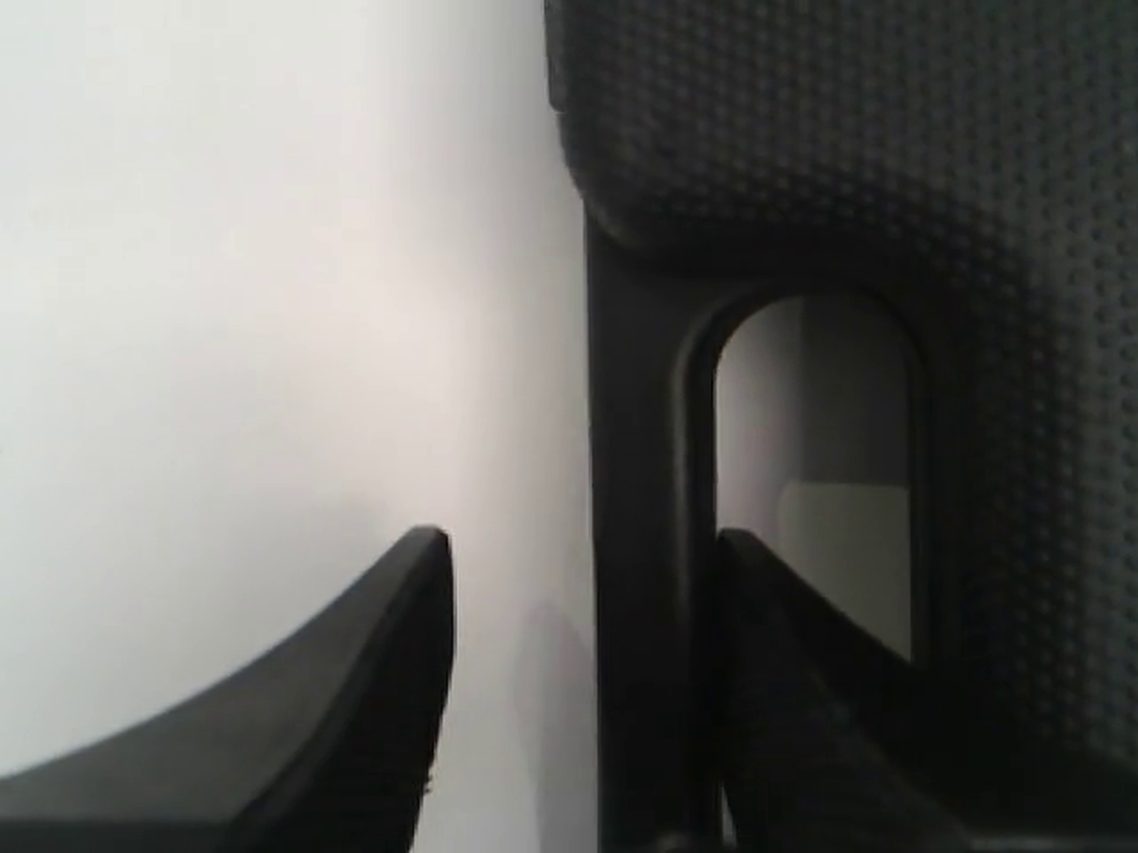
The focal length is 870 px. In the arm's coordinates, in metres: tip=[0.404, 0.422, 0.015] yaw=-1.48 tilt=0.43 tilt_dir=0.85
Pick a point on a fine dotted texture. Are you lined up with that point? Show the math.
Fine dotted texture: pixel (962, 132)
Where the gripper would land: (620, 588)
Gap right in the picture ≈ 0.043 m
Gap up in the picture ≈ 0.061 m
Picture right, in the arm's axes = (cos(yaw), sin(yaw)) = (cos(-1.48), sin(-1.48)) = (0.091, -0.996)
Picture up, in the arm's axes = (-sin(yaw), cos(yaw)) = (0.996, 0.091)
Move = gap right × picture right + gap up × picture up = 0.043 × (0.091, -0.996) + 0.061 × (0.996, 0.091) = (0.065, -0.037) m
Goal = tip + move = (0.404, 0.422) + (0.065, -0.037) = (0.469, 0.385) m
Distance to move = √(0.065² + (-0.037)²) = 0.075 m
Lined up (within 0.02 m)? 0.075 ≥ 0.02, so no
